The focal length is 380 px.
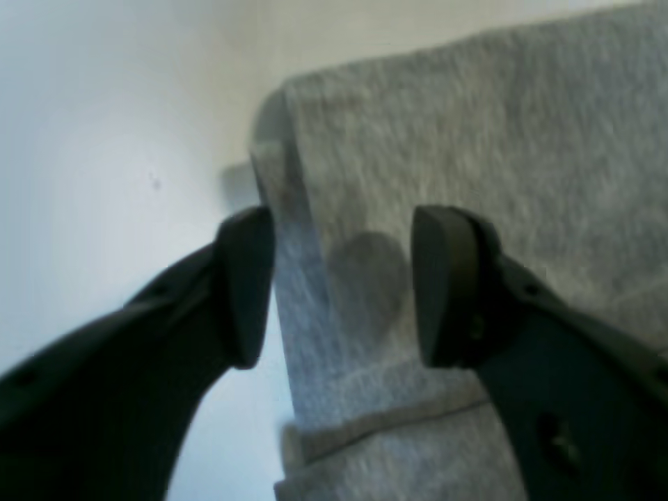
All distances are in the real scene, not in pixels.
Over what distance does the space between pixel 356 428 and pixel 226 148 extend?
11.2cm

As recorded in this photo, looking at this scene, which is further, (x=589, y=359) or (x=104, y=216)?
(x=104, y=216)

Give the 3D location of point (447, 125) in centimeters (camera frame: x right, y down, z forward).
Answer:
(4.1, -4.5, 13.5)

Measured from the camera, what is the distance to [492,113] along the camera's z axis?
0.447 feet

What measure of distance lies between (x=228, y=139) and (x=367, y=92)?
0.052 m

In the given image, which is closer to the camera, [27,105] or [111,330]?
[111,330]

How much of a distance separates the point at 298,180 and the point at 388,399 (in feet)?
0.280

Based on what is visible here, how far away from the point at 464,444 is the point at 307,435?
58 millimetres

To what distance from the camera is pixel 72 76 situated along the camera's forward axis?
138mm

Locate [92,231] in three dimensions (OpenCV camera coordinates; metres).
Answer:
(-0.087, -0.007, 0.140)

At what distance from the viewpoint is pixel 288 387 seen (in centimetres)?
14.2

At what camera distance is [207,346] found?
0.281 feet

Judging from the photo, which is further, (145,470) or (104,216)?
(104,216)

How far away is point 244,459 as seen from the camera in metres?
0.144

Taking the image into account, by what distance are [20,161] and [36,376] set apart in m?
0.118

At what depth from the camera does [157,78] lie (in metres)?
0.138

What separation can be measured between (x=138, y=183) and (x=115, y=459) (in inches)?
4.01

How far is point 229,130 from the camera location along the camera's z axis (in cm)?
13.7

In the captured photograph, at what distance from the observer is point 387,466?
0.135 meters

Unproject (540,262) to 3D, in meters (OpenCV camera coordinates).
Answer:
(0.079, 0.005, 0.140)

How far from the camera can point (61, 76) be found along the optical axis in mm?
138
